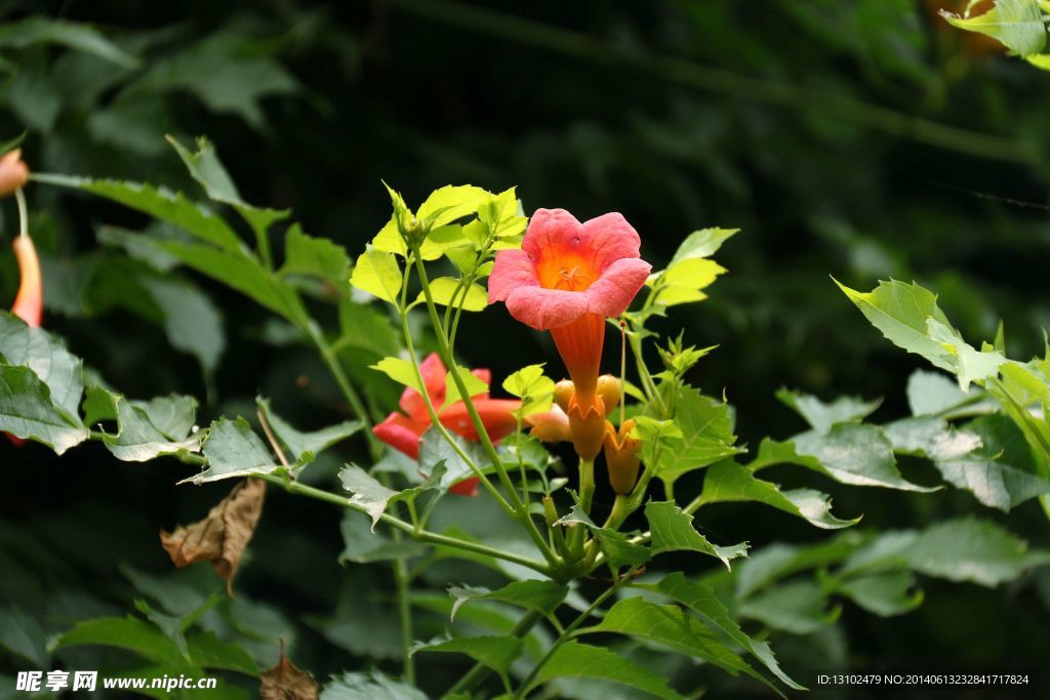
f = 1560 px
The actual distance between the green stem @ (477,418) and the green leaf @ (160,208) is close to 17.3 cm.
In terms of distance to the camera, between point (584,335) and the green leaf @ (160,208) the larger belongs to the green leaf @ (160,208).
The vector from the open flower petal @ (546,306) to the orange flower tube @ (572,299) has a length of 0.8 cm.
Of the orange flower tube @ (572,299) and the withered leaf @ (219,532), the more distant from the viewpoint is the withered leaf.
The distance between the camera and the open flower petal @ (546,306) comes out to 41.7 cm.
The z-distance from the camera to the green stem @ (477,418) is 43.3 cm.
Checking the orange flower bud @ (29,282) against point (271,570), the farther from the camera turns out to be point (271,570).
